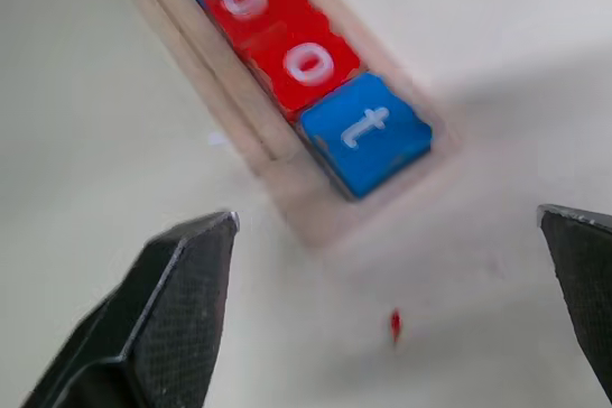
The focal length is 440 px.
Q1. Which way does the long pale wooden tray seen at (315, 210) have to go in the picture to reach the blue block seen at (364, 131)? Up or down?
A1. Up.

Q2. With the gripper fingers opening to 2 centimetres, is the blue block seen at (364, 131) narrow enough to fit between them? (Y/N)
A2. N.

